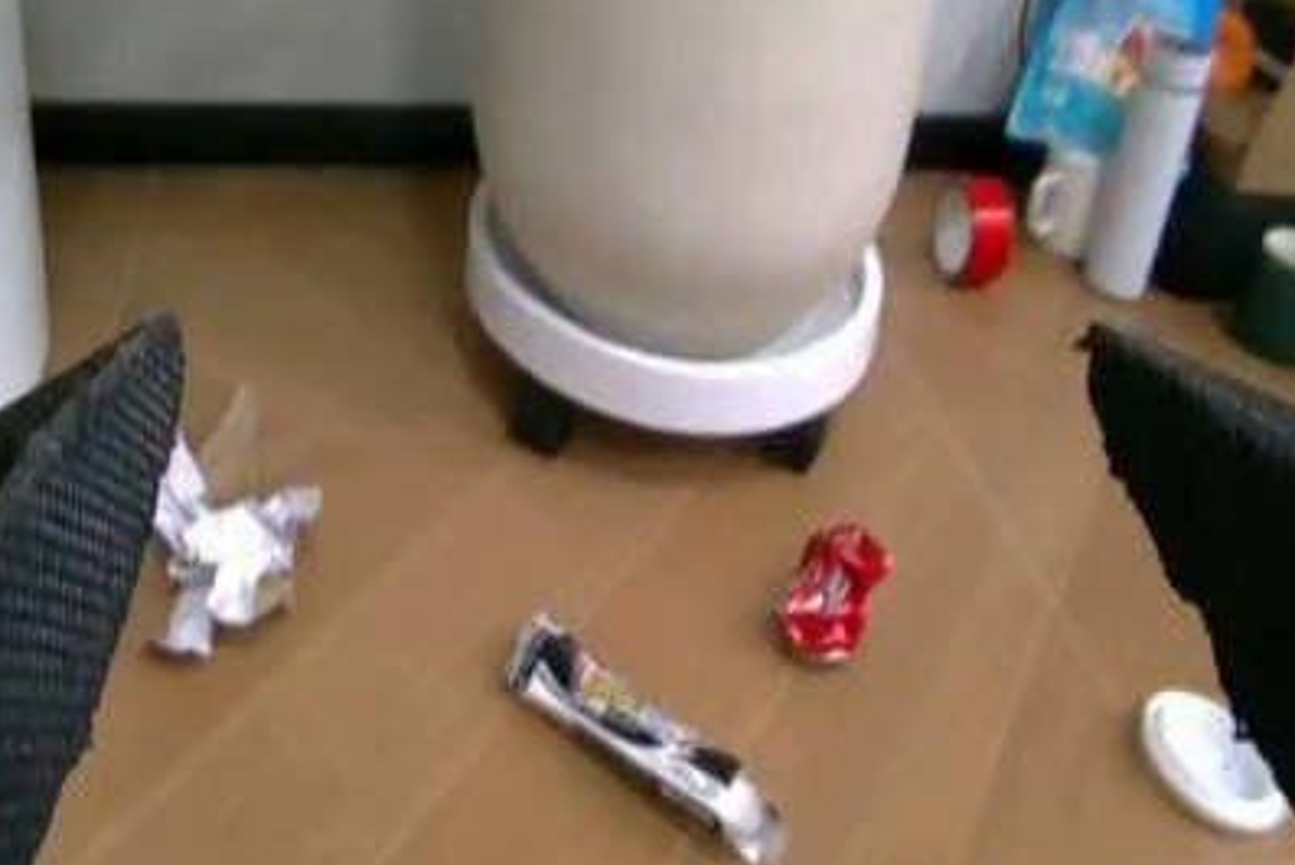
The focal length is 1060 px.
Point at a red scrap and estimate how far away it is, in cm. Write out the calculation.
Location: (830, 589)
Opposite edges: (794, 576), (868, 609)
Span in pixels = √((868 - 794)² + (609 - 576)²) = 81 px
Physical span ≈ 5.8 cm
Distance = focal length × physical span / span in pixels = 1060 × 5.8 / 81 = 75.9 cm
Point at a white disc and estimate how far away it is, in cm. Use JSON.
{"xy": [1202, 755], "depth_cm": 74.4}
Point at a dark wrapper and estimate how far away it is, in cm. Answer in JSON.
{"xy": [637, 742], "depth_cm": 69.1}
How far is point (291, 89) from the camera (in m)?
1.28
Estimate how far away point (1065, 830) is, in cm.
71.0
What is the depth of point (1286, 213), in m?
1.19
